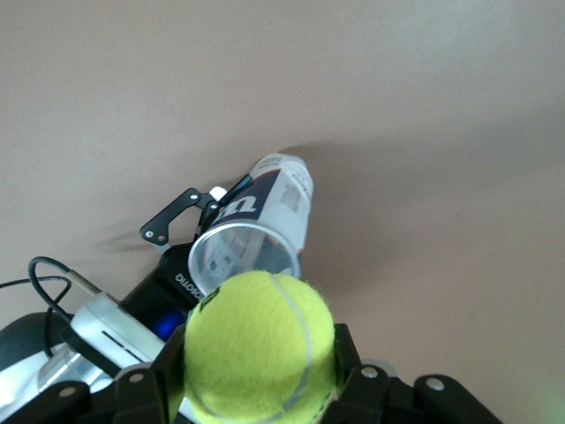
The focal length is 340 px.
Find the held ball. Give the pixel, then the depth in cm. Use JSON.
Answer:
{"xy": [259, 346], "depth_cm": 11.4}

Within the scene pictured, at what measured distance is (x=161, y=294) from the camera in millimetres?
269

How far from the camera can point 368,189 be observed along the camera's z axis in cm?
41.1

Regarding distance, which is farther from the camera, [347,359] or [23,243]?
[23,243]

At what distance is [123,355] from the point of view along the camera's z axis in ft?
0.730

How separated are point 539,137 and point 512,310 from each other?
22.4 cm

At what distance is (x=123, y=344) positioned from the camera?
220 mm

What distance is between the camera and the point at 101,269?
1.678ft

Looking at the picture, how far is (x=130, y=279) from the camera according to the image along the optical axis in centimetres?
51.1

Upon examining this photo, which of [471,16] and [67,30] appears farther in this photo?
[67,30]

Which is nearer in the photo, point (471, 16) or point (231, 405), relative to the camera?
point (231, 405)

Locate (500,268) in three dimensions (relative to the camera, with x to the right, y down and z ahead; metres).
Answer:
(0.269, 0.069, 0.424)

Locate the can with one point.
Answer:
(256, 235)

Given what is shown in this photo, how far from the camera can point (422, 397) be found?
0.100m

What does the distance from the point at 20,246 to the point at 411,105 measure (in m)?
0.586

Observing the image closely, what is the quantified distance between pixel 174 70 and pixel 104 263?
0.988 ft

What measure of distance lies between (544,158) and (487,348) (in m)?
0.265

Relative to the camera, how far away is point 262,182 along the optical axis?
0.966ft

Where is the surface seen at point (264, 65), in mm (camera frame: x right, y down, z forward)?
(-23, -164, 377)
